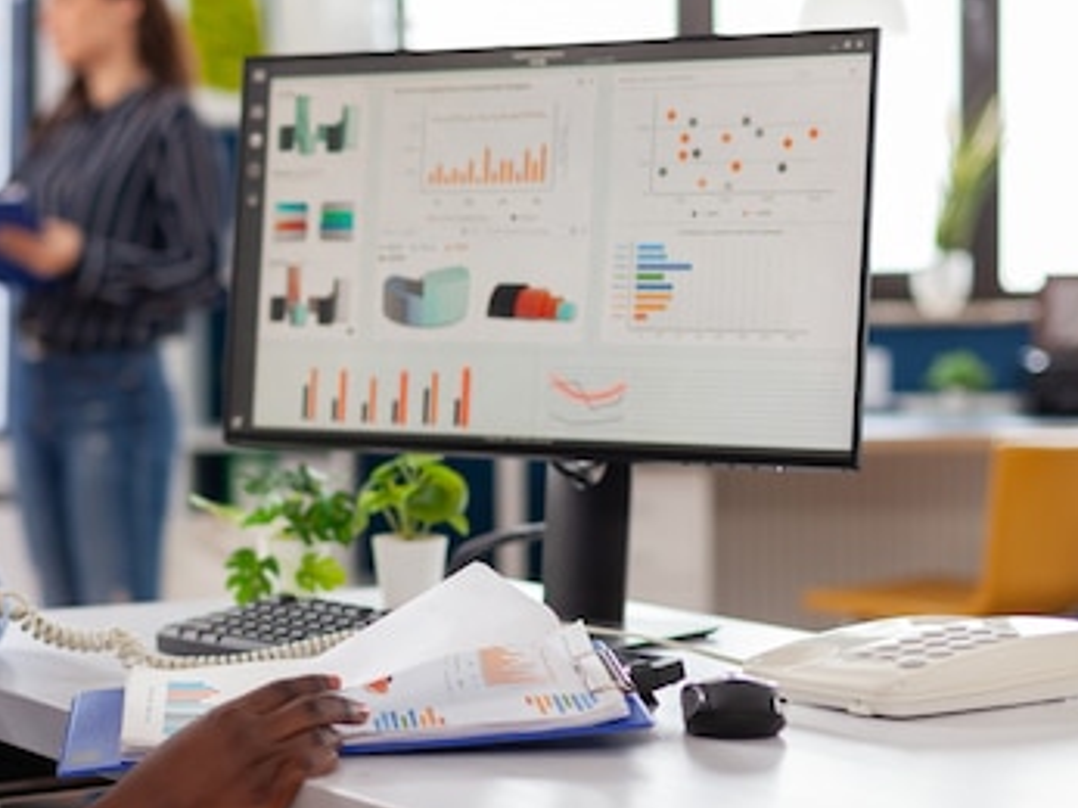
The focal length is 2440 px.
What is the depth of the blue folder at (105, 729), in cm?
149.2
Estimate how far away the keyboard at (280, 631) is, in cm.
193.2
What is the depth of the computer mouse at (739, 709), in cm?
151.5
